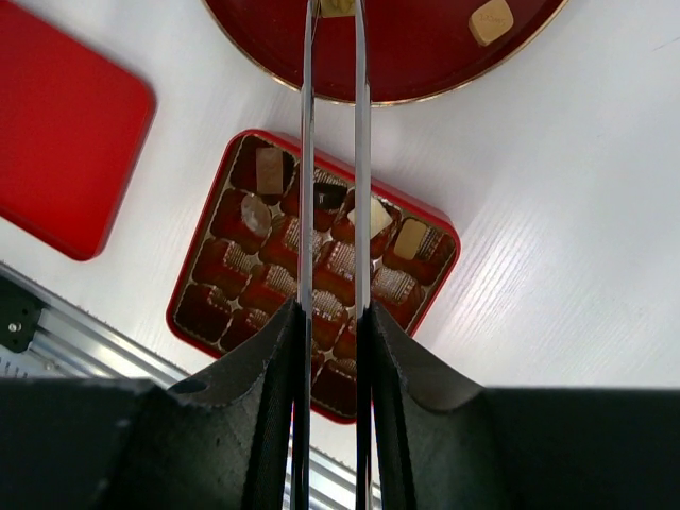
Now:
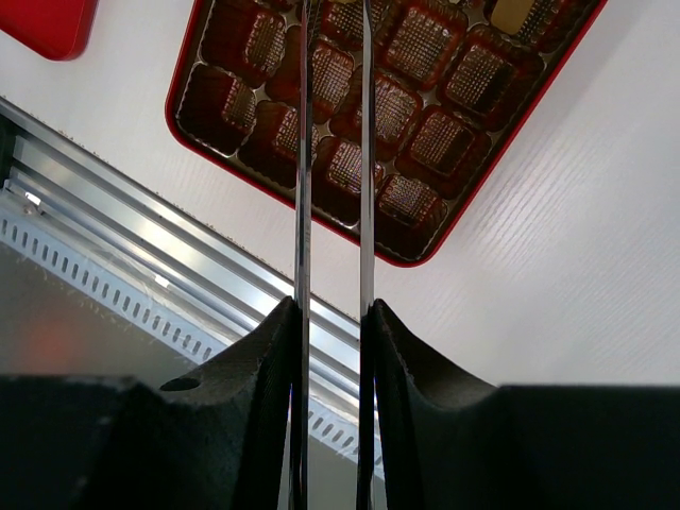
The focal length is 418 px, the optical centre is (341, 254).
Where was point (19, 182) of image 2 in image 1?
[40, 343]
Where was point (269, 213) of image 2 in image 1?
hidden
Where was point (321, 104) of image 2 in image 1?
[281, 296]
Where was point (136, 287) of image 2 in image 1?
hidden
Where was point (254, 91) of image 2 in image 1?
[230, 302]
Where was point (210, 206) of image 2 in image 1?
[198, 363]
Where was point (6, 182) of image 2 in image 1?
[30, 343]
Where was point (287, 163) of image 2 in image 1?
hidden
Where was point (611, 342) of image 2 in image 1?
hidden
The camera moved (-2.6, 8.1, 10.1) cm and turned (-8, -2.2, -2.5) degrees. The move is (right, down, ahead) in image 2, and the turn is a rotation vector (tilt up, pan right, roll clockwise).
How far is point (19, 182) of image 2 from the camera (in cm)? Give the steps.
Match in image 1: (40, 343)
Lens distortion: small
Without the rotation = (40, 343) rotated by (8, 2.2, 2.5) degrees = (66, 270)
Parallax in y = 270 - 182 = 88 px
Pixels from centre = 270 - 254 = 16 px
Depth = (focal length × move down - pixels from centre × move ahead) / parallax = (418 × 8.1 - 16 × 10.1) / 88 = (3385.8 - 161.6) / 88 = 3224.2 / 88 = 36.6 cm
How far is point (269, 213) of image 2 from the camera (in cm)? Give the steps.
Match in image 1: hidden, so can't triangulate
Estimated depth ≈ 31.9 cm
